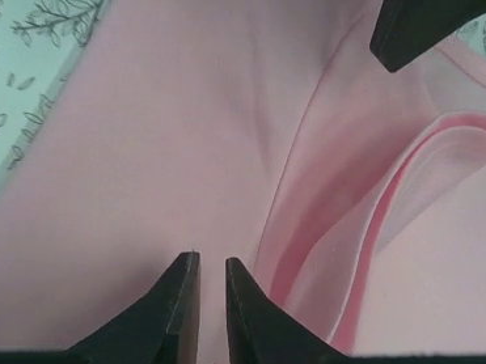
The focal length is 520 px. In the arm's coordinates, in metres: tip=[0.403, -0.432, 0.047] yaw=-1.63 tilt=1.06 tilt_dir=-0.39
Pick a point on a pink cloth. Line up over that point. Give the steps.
Pink cloth: pixel (411, 208)
Going straight down, the gripper lands at: (171, 263)
Gap right in the picture ≈ 0.105 m
Gap up in the picture ≈ 0.023 m
Picture right, in the arm's axes = (cos(yaw), sin(yaw)) = (cos(-1.63), sin(-1.63)) = (-0.059, -0.998)
Picture up, in the arm's axes = (-sin(yaw), cos(yaw)) = (0.998, -0.059)
Move = gap right · picture right + gap up · picture up = 0.105 · (-0.059, -0.998) + 0.023 · (0.998, -0.059) = (0.017, -0.106) m
New position = tip + move = (0.403, -0.432) + (0.017, -0.106) = (0.420, -0.538) m
Distance to move = √(0.017² + (-0.106)²) = 0.107 m
Lined up before the move (within 0.02 m)? 0.107 ≥ 0.02, so no
